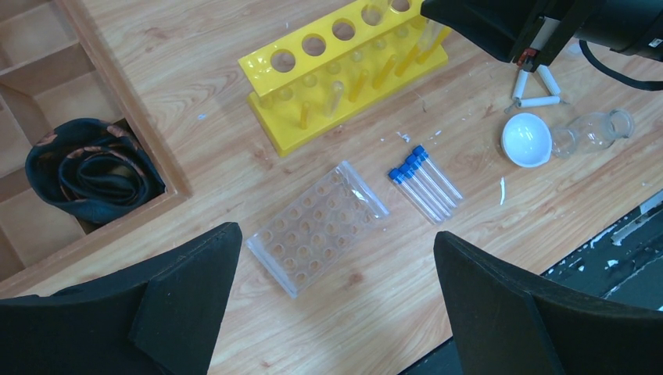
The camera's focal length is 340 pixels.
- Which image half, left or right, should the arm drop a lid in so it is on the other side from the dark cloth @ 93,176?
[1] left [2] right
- [2] right
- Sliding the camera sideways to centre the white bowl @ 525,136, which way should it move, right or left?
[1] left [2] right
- [2] right
